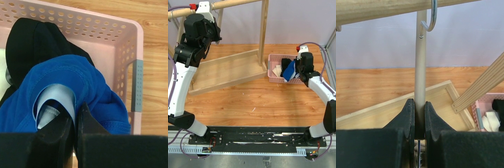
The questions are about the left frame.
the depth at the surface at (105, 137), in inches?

1.3 inches

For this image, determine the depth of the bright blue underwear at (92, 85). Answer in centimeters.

14.0 centimeters

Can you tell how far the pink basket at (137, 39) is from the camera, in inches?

10.0 inches

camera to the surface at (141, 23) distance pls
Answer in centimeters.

35.9 centimeters

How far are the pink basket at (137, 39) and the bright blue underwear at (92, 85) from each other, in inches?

6.1 inches

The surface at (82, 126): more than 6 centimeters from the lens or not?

Yes

